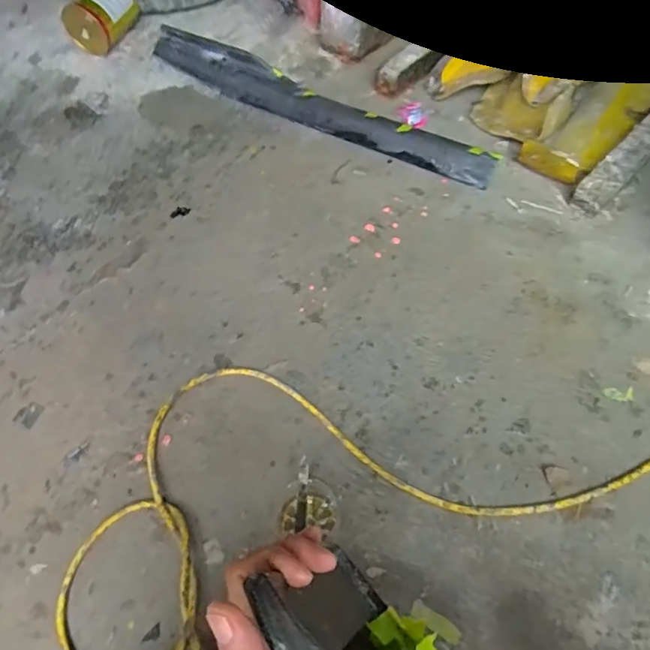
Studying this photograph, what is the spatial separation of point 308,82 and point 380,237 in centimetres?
43.1

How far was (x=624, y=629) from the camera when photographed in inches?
22.11

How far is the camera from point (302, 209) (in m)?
0.89

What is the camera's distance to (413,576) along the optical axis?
59.8 centimetres

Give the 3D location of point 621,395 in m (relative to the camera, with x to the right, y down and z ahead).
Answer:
(0.417, 0.099, 0.696)

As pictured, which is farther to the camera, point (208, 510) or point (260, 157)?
point (260, 157)

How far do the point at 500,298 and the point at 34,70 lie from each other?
116.3cm

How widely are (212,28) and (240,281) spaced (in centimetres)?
75.2

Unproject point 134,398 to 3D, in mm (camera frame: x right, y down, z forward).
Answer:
(-281, 108, 728)

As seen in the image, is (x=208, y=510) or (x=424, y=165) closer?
(x=208, y=510)

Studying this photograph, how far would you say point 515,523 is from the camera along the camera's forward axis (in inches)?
24.29

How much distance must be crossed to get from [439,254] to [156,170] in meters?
0.57

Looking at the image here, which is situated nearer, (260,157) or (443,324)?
(443,324)

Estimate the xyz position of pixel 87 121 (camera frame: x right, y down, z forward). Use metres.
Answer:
(-0.504, -0.433, 1.049)

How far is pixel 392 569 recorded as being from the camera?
1.978 feet

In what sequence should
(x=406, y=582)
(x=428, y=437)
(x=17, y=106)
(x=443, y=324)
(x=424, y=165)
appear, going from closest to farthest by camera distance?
(x=406, y=582), (x=428, y=437), (x=443, y=324), (x=424, y=165), (x=17, y=106)

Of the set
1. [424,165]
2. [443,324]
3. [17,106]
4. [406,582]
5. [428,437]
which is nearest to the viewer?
[406,582]

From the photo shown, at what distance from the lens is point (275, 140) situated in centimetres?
97.7

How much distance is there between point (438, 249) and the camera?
82.9 cm

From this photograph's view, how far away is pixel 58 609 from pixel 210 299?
0.46m

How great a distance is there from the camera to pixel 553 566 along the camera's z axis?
1.951 feet

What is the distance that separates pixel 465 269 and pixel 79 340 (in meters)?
0.64

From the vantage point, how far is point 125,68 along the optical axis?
112.6 cm
